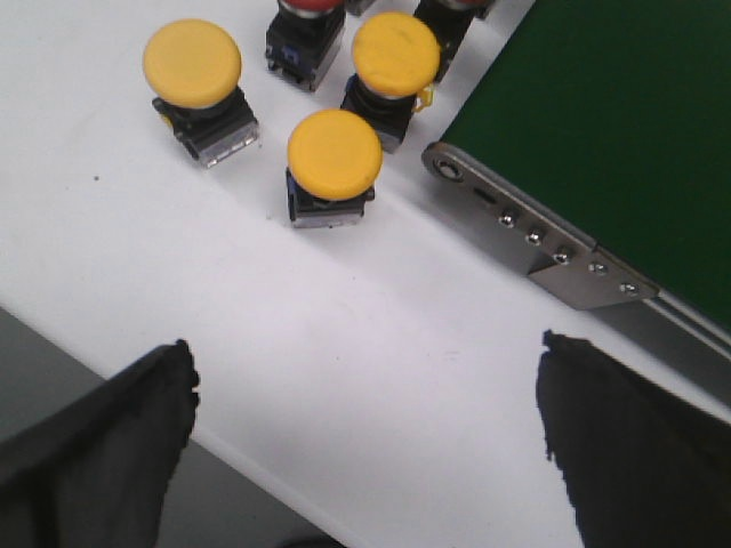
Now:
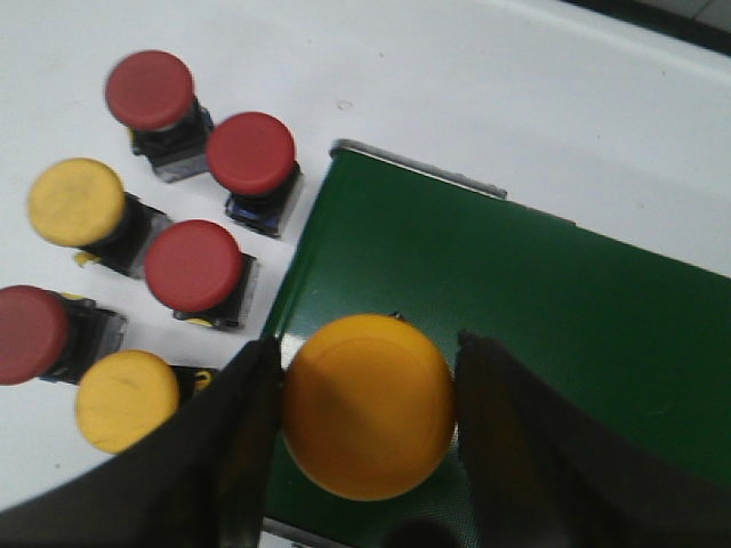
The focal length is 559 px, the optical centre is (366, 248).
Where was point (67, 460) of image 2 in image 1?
[270, 143]
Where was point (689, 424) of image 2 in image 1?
out of view
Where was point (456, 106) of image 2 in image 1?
out of view
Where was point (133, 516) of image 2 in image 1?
on the gripper
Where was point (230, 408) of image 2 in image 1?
on the gripper
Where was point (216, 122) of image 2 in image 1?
out of view
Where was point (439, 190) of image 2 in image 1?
out of view
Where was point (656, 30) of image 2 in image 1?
out of view
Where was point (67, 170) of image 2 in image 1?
out of view
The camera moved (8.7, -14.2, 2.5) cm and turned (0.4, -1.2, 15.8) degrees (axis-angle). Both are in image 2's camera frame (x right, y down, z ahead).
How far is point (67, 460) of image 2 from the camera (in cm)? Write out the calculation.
Same point in image 1: (270, 143)
Lens distortion: small
Without the rotation = (270, 143) rotated by (-0.4, 1.2, -15.8) degrees = (258, 176)
Shift in y = 176 - 460 = -284 px
Pixels from centre = 176 - 248 = -72 px
Depth = (focal length * move down - pixels from centre * move ahead) / shift = (559 * (-14.2) - (-72) * 2.5) / (-284) = (-7937.8 - (-180)) / (-284) = -7757.8 / (-284) = 27.3 cm
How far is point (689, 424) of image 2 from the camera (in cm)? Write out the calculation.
Same point in image 1: out of view, so can't triangulate
Depth by eye ~ 22.7 cm
